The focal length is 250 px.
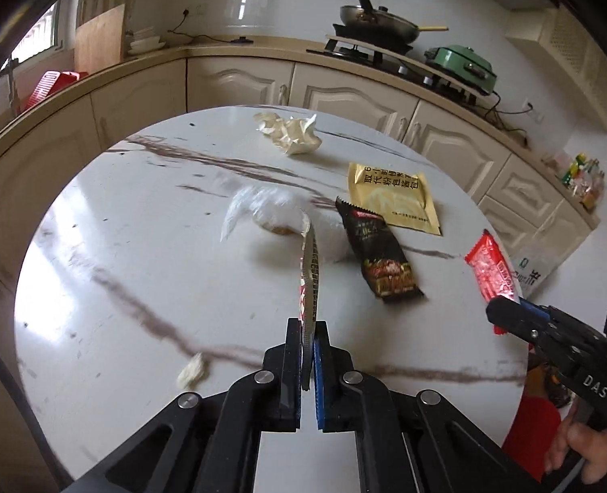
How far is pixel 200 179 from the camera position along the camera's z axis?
0.230 meters

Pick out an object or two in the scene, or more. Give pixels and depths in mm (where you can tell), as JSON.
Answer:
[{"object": "clear plastic bag", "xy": [264, 213]}, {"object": "dark snack packet", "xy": [380, 257], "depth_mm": 183}, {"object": "round marble-look tabletop", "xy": [103, 233], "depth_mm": 165}, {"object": "yellow sachet", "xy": [396, 199], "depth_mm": 250}, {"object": "thin silver wrapper", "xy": [310, 273]}, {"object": "small scrap", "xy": [191, 372], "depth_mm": 116}]

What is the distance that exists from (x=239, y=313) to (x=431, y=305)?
14.4 cm

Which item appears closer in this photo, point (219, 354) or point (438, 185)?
point (219, 354)

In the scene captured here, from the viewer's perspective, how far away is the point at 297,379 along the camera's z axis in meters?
0.074

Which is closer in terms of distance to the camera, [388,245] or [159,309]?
[159,309]

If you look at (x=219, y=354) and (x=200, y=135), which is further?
(x=200, y=135)

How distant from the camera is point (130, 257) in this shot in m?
0.156

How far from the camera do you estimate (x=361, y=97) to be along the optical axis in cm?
70.1

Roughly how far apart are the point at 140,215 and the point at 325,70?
0.747m

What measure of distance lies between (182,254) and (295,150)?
0.586 feet

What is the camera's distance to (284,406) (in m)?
0.063

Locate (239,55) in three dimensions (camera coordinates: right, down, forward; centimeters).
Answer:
(-21.2, -65.4, 64.2)

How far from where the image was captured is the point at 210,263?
0.167m

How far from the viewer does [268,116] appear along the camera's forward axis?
27.2 cm

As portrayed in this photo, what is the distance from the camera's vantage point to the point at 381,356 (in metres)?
0.143

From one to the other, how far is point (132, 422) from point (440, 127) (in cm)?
97.5

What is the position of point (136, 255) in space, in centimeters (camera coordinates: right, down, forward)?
(-12.6, 0.5, 15.8)
